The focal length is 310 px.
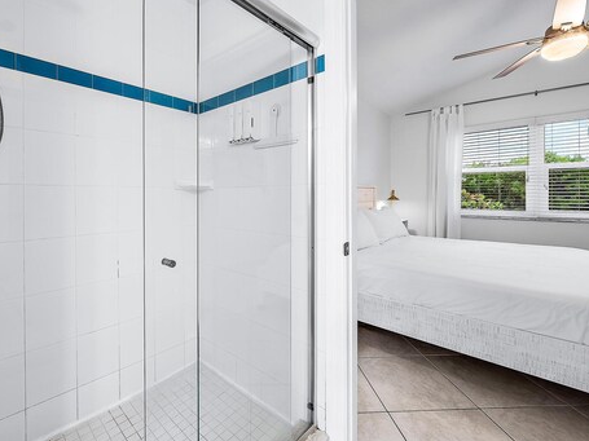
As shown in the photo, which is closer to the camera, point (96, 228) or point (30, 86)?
point (30, 86)

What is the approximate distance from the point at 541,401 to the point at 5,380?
266cm

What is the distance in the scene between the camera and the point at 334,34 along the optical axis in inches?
49.2

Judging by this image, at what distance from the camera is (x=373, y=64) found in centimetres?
327

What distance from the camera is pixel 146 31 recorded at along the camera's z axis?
1.16 metres

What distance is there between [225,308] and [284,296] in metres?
0.28

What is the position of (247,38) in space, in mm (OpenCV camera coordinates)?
(-202, -766, 1250)

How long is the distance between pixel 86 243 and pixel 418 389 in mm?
2013

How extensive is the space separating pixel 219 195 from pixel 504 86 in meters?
4.47

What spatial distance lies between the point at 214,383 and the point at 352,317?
0.62m

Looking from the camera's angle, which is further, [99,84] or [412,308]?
[412,308]

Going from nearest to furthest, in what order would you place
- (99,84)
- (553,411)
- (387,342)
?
(99,84), (553,411), (387,342)

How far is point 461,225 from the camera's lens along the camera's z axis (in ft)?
15.1

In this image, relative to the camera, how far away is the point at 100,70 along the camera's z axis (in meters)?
1.34

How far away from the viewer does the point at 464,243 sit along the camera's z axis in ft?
11.2

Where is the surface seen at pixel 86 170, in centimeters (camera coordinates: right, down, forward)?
(-97, -24, 133)

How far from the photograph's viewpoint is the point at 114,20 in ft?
4.41

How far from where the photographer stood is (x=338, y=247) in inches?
51.4

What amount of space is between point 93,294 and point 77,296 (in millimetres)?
72

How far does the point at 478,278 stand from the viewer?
212 cm

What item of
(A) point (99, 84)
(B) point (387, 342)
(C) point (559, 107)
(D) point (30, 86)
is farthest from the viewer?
(C) point (559, 107)

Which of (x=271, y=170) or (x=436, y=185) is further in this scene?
(x=436, y=185)

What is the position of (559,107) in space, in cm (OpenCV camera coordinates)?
(301, -133, 399)
